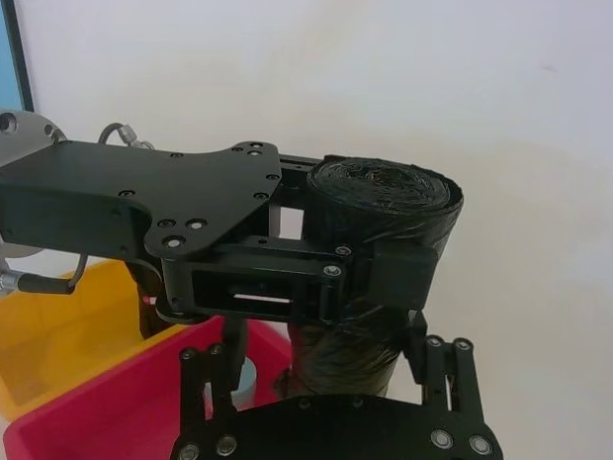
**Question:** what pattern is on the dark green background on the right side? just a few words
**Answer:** it's plain and whitish, not green

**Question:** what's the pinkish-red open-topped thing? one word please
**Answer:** bin

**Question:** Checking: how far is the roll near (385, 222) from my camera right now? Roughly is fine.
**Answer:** around 11 centimeters

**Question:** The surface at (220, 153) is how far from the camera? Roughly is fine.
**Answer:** around 16 centimeters

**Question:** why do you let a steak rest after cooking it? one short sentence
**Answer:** resting helps the meat hold on to its juices when you cut it.

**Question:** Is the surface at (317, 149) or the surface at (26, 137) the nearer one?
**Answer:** the surface at (26, 137)

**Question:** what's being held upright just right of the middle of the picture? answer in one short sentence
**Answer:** it's a roll of thin black plastic, which looks like bin bags.

